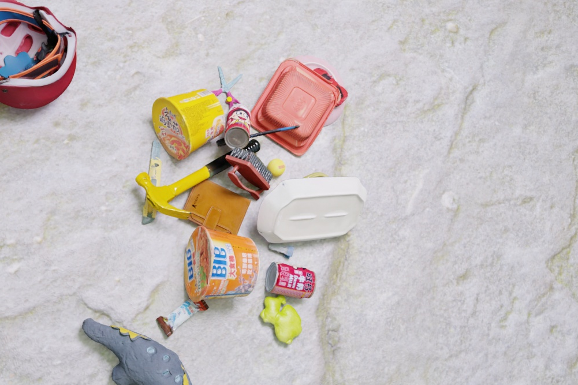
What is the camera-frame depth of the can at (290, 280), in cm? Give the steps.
Edge pixels: (265, 275), (315, 286)
Actual size across the line of sight ≈ 10.8 cm
Size in pixels = √((315 - 265)² + (286 - 275)²) = 51 px
Focal length ≈ 530 px
Depth = focal length × actual size / size in pixels = 530 × 10.8 / 51 = 112.2 cm
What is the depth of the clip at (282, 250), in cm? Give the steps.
Edge pixels: (269, 244), (292, 255)
Actual size across the line of sight ≈ 5.8 cm
Size in pixels = √((292 - 269)² + (255 - 244)²) = 25 px
Depth = focal length × actual size / size in pixels = 530 × 5.8 / 25 = 123.0 cm
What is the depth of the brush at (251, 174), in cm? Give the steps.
Edge pixels: (232, 149), (265, 190)
Actual size across the line of sight ≈ 11.3 cm
Size in pixels = √((265 - 232)² + (190 - 149)²) = 53 px
Depth = focal length × actual size / size in pixels = 530 × 11.3 / 53 = 113.0 cm
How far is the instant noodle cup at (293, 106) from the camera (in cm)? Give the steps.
Edge pixels: (324, 66), (274, 141)
Actual size across the line of sight ≈ 20.5 cm
Size in pixels = √((324 - 274)² + (141 - 66)²) = 90 px
Depth = focal length × actual size / size in pixels = 530 × 20.5 / 90 = 120.7 cm
